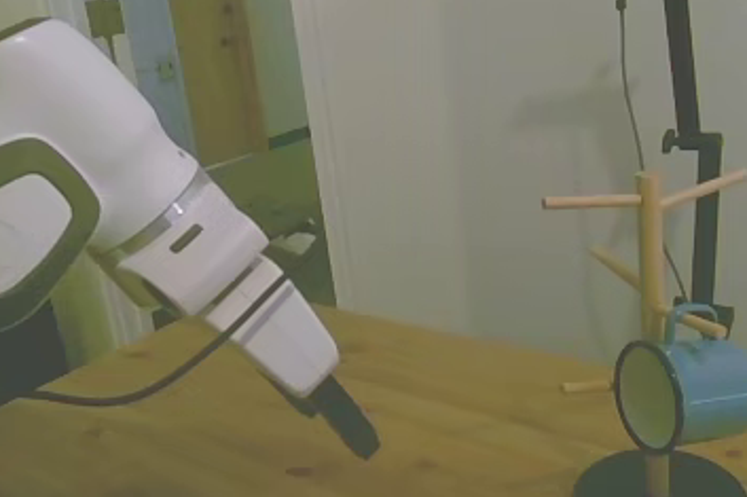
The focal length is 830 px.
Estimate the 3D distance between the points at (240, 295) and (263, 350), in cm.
3.4
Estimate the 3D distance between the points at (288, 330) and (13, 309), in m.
0.15
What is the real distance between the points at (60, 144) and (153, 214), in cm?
6.7
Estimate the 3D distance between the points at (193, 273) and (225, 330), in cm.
3.7
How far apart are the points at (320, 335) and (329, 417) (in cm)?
9.0
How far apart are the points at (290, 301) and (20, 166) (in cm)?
16.2
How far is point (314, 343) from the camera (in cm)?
48.3
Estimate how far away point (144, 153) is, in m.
0.48
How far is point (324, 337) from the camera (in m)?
0.49
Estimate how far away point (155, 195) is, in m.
0.49
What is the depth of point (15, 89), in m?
0.44
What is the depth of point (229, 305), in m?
0.47
